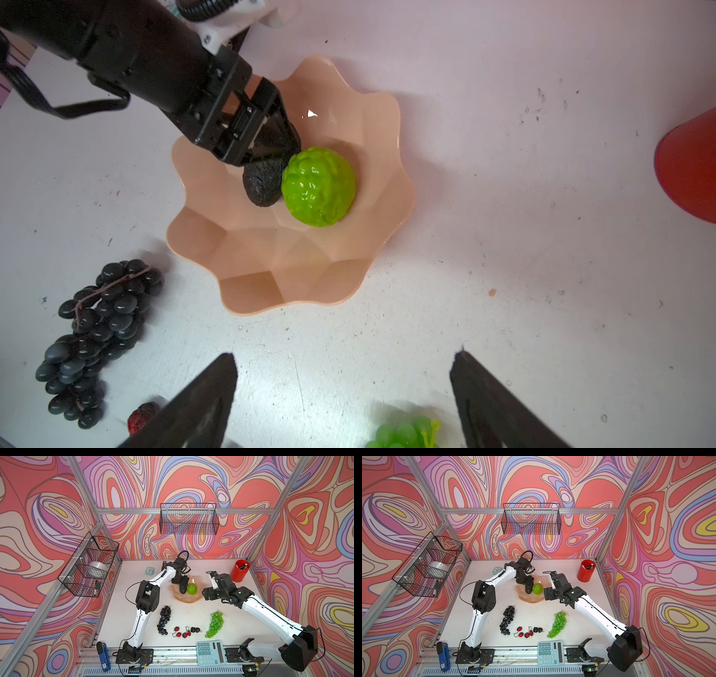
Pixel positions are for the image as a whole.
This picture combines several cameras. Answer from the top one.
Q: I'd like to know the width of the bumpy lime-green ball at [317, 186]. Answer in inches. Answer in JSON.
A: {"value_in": 2.8}
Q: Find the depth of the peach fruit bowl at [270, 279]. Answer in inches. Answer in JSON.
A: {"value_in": 10.0}
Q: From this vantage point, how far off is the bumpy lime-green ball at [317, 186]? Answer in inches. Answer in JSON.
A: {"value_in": 9.0}
